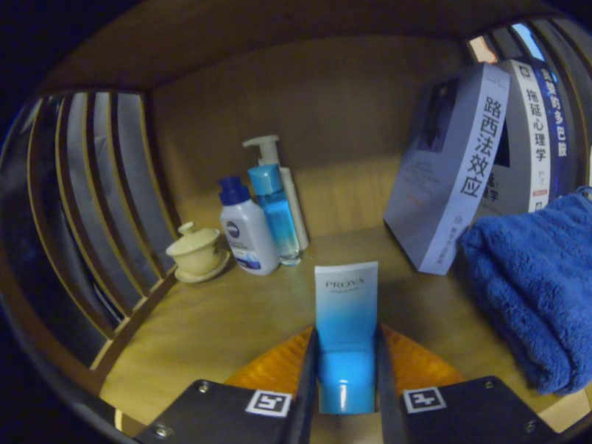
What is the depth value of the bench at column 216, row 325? I'd estimate 21.7 cm.
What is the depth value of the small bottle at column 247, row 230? I'd estimate 27.2 cm.
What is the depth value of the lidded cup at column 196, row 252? I'd estimate 29.1 cm.
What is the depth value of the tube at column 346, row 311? I'd estimate 12.1 cm.
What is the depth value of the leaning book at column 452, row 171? I'd estimate 17.6 cm.
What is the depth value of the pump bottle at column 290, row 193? I'd estimate 31.0 cm.
